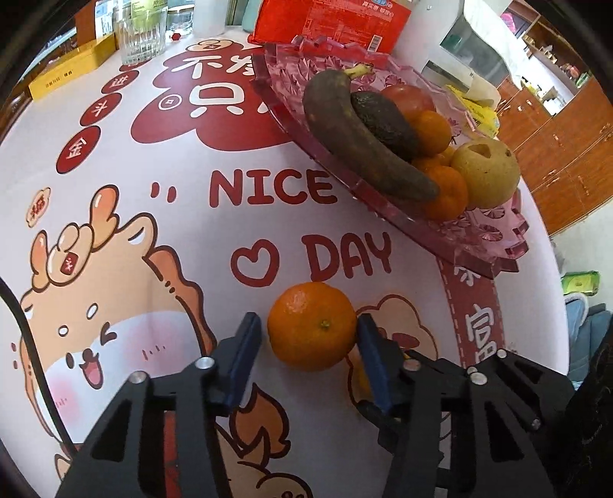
**the orange mandarin at column 312, row 326 how wide**
43 millimeters

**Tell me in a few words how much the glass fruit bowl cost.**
Can't tell from the photo

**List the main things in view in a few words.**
Gripper, fruit, pink bowl, drinking glass, printed table, wooden cabinets

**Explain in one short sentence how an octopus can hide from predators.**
An octopus can change its skin colour and texture to blend in with its surroundings.

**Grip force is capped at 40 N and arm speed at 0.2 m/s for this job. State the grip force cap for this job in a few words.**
40 N

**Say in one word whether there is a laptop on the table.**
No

